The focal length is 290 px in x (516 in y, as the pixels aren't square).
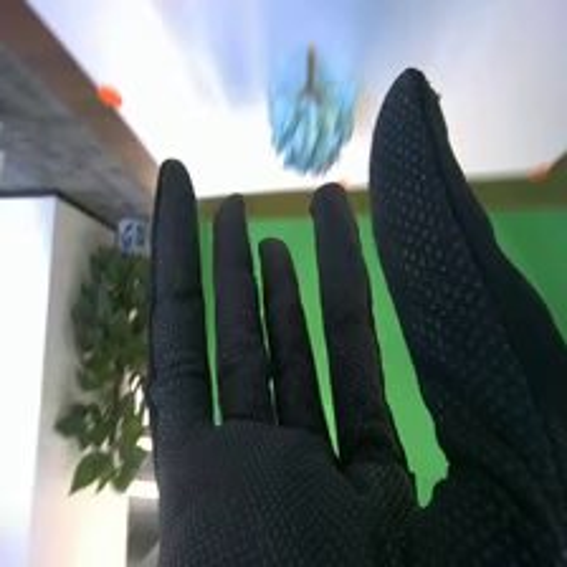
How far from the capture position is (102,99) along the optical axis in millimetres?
170

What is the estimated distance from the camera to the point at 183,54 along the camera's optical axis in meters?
0.144

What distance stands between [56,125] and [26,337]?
3.932 ft

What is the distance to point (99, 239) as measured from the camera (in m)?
2.849

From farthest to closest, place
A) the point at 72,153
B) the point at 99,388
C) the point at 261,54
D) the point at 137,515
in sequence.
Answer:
1. the point at 137,515
2. the point at 99,388
3. the point at 72,153
4. the point at 261,54

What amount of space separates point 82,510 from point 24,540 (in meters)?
0.426

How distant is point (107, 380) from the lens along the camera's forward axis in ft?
8.578

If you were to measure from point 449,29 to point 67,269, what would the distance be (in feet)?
10.322

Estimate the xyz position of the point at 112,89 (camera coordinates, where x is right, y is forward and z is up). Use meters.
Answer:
(-0.100, 0.163, 0.062)

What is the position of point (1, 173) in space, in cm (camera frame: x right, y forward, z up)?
(-229.1, 228.6, 48.9)

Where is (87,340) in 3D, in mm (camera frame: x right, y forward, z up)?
(-1809, 2577, -301)

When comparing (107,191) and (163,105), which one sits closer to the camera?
(163,105)

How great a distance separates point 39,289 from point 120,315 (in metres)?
0.621

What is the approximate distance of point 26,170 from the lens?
7.322ft

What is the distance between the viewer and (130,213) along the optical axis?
2.755 m

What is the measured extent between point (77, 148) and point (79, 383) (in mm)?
1262

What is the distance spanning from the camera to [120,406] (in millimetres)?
2673

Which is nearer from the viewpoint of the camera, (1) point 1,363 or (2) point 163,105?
(2) point 163,105

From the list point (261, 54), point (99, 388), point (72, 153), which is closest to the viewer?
point (261, 54)

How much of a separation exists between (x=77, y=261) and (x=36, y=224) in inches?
13.13

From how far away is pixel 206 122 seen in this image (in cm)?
18.2

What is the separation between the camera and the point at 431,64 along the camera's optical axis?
13.9 centimetres

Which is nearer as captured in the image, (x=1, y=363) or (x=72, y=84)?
(x=72, y=84)
